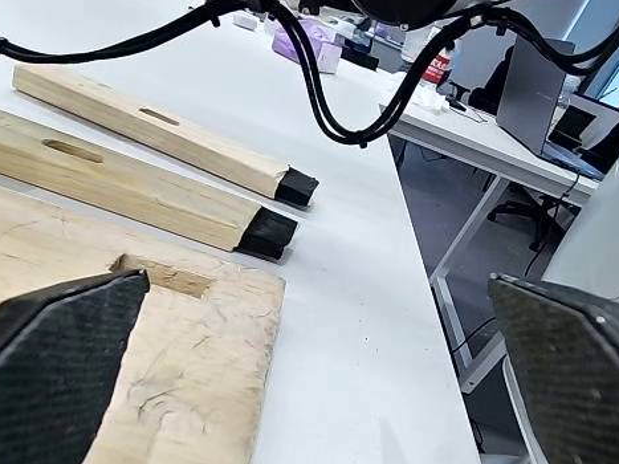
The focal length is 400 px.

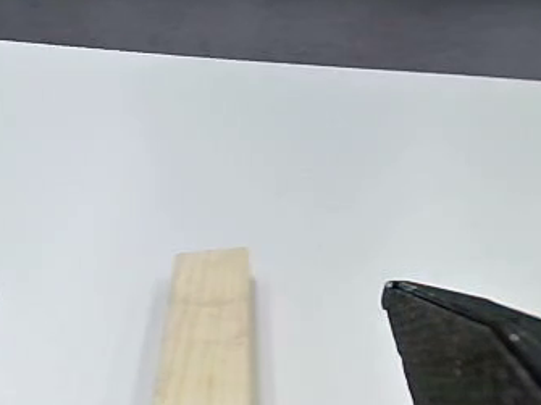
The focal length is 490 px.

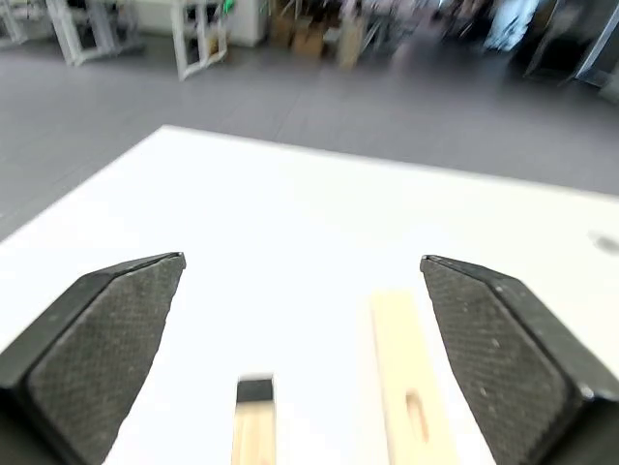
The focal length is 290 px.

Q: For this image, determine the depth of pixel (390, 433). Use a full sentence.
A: The distance from the camera to pixel (390, 433) comes out to 19.3cm.
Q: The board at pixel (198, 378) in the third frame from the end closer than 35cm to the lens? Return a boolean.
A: true
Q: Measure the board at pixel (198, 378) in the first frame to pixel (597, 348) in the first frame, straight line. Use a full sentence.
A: As the crow flies, the board at pixel (198, 378) in the first frame to pixel (597, 348) in the first frame is 12.8cm.
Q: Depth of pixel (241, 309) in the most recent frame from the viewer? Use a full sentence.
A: The camera is separated from pixel (241, 309) in the most recent frame by 27.9cm.
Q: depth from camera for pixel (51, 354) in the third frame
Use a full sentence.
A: By my estimate, pixel (51, 354) in the third frame is 5.6cm from the camera.
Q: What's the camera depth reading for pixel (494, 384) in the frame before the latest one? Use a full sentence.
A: Along the camera's viewing axis, pixel (494, 384) in the frame before the latest one is 6.9cm out.
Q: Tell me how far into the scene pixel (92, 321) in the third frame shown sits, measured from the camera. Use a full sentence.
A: By my estimate, pixel (92, 321) in the third frame shown is 6.2cm from the camera.
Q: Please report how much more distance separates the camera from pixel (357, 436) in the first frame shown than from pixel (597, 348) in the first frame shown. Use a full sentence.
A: The camera's distance to pixel (357, 436) in the first frame shown is greater than its distance to pixel (597, 348) in the first frame shown by 10.5cm.
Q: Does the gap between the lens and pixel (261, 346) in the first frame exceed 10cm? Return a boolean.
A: true
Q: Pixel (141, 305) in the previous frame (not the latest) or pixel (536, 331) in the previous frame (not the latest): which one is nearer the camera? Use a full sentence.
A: From the camera's viewpoint, the closer of pixel (141, 305) in the previous frame (not the latest) and pixel (536, 331) in the previous frame (not the latest) is pixel (536, 331) in the previous frame (not the latest).
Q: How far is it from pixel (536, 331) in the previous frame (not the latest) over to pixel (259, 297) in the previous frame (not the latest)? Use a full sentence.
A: The segment joining pixel (536, 331) in the previous frame (not the latest) and pixel (259, 297) in the previous frame (not the latest) has a length of 19.4cm.
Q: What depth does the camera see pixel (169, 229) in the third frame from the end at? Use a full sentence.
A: Pixel (169, 229) in the third frame from the end has a depth from the camera of 24.2cm.
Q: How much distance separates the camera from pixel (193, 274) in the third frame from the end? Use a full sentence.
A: The z-distance from the camera to pixel (193, 274) in the third frame from the end is 18.0cm.
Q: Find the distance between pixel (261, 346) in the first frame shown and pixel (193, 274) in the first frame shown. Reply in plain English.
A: Straight-line distance, pixel (261, 346) in the first frame shown to pixel (193, 274) in the first frame shown: 4.6cm.
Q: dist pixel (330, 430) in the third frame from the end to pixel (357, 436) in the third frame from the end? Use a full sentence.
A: distance from pixel (330, 430) in the third frame from the end to pixel (357, 436) in the third frame from the end is roughly 1.3cm
